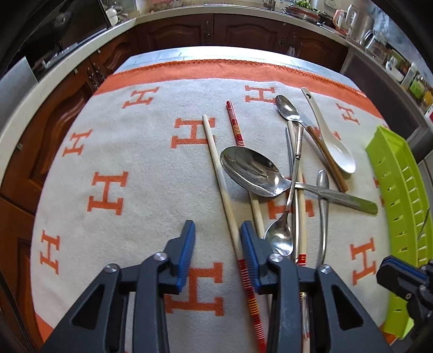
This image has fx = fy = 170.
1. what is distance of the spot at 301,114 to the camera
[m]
0.192m
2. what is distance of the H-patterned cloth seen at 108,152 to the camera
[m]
0.160m
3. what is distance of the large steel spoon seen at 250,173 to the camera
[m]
0.127m
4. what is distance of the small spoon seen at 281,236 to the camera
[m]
0.120m
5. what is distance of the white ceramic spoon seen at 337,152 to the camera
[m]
0.158m
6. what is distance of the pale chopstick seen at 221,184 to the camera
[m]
0.144m
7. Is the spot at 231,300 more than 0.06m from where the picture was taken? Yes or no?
yes
